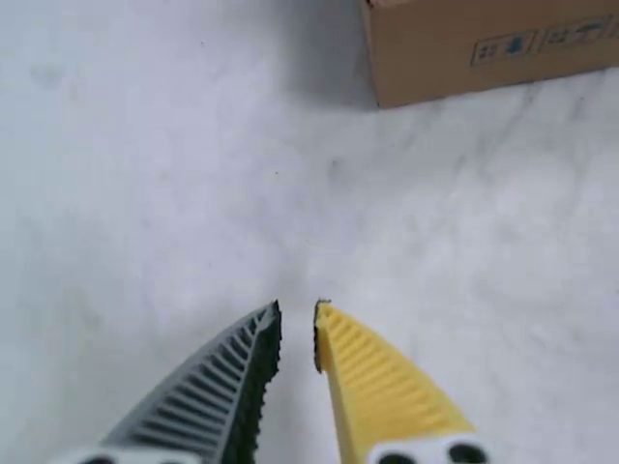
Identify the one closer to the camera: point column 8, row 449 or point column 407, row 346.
point column 407, row 346

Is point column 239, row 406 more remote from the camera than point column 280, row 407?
no

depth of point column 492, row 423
roughly 14.9 cm

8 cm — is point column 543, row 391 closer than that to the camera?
no

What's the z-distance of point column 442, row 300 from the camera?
roughly 16.4 cm

